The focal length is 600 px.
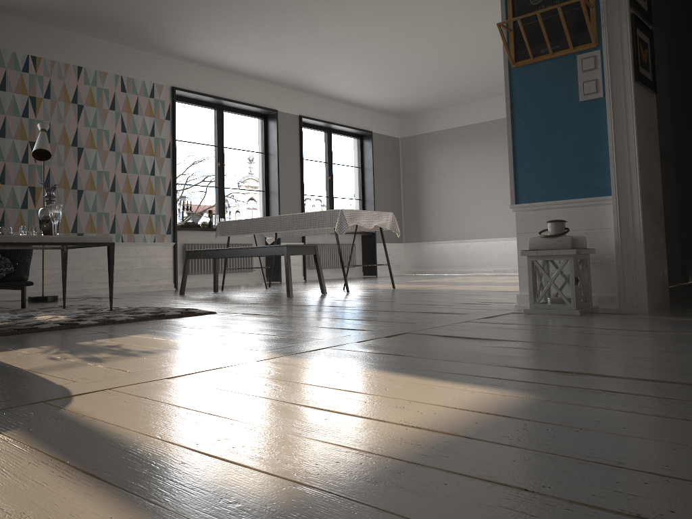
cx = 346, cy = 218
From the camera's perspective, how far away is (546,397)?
4.14 feet

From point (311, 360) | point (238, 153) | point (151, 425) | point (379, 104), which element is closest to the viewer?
point (151, 425)

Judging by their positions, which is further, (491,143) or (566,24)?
(491,143)

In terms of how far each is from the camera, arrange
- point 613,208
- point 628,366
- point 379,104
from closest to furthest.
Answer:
point 628,366
point 613,208
point 379,104

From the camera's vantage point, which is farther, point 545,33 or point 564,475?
point 545,33

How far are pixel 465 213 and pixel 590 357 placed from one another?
892 centimetres

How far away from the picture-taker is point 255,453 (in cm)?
95

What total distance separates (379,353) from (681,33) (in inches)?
226

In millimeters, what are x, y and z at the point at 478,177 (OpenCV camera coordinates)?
(2303, -716, 10371)

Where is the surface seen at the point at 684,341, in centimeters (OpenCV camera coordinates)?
(112, 41, 198)

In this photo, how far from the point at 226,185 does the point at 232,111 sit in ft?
127

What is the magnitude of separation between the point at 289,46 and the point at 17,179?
137 inches

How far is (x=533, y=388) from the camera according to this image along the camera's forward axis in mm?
1351

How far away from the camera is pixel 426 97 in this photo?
33.0 ft

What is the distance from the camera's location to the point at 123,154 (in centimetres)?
720

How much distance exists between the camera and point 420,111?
433 inches

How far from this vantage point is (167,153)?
7.66 meters

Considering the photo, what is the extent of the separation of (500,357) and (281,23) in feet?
18.9

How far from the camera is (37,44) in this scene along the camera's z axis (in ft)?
21.4

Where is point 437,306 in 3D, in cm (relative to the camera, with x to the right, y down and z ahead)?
(57, 55, 371)

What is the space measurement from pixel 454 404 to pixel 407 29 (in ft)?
21.0

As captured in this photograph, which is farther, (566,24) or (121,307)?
(121,307)

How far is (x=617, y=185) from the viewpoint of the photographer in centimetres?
307
